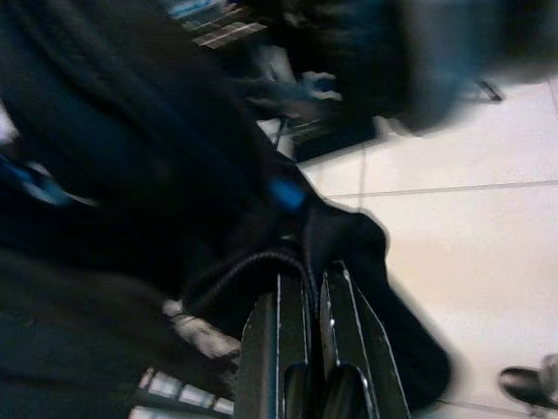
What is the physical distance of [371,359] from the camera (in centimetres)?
6.9

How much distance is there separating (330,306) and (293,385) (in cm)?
1.8

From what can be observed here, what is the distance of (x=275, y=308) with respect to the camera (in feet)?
0.261

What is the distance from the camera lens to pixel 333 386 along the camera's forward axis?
0.216ft

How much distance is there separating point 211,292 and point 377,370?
5.0cm

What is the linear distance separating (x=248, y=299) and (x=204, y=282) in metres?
0.014

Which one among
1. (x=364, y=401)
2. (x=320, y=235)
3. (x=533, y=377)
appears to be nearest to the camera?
(x=364, y=401)

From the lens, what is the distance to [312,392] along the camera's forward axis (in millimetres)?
70

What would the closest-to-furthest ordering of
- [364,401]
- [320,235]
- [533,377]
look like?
[364,401]
[320,235]
[533,377]

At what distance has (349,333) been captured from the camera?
7.3cm

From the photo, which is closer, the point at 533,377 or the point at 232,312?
the point at 232,312

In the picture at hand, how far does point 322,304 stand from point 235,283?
0.089ft

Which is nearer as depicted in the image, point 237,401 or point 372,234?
point 237,401

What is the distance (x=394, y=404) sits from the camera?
2.54 inches

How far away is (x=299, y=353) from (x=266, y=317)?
1.1 centimetres

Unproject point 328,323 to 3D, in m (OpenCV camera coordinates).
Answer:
(0.010, 0.025, 0.074)

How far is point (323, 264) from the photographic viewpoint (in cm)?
9.1

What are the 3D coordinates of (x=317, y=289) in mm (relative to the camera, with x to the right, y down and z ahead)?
(9, 20, 85)

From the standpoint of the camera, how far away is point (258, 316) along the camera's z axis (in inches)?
3.10

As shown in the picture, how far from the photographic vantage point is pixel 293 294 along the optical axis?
83 millimetres

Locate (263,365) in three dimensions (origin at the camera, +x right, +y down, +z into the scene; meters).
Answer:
(-0.003, 0.031, 0.069)

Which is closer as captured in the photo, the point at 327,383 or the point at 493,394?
the point at 327,383
